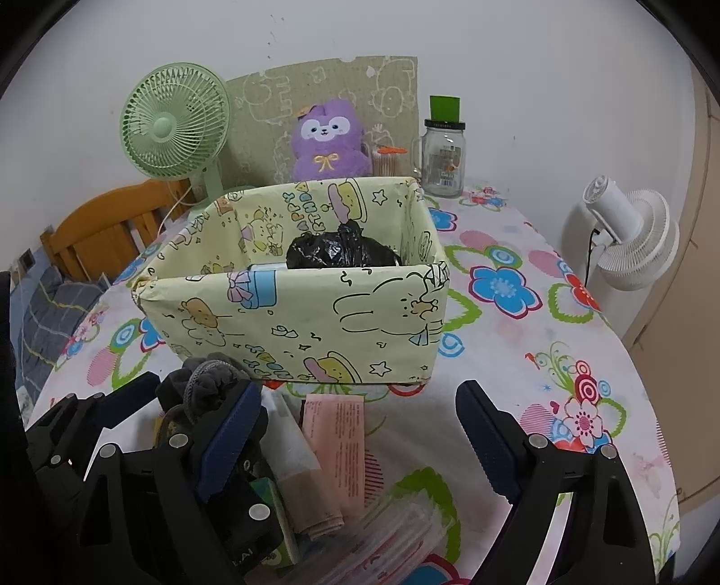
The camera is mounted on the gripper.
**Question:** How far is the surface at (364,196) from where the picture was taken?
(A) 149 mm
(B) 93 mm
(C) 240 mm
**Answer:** C

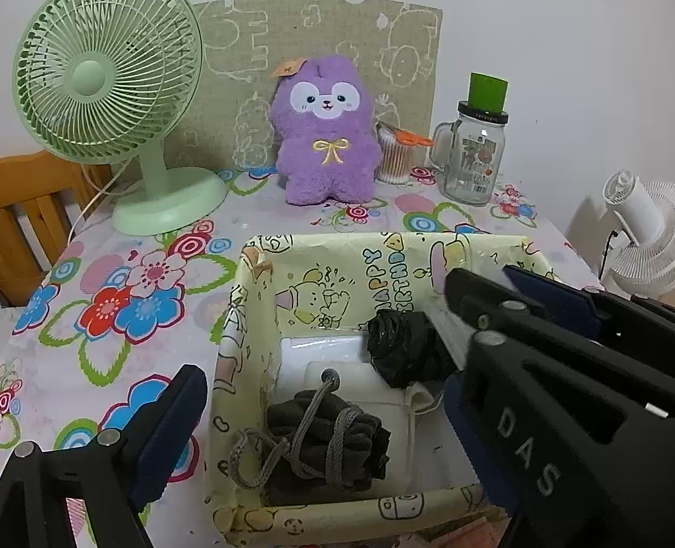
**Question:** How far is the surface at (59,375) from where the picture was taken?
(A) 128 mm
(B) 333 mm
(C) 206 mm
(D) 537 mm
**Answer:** C

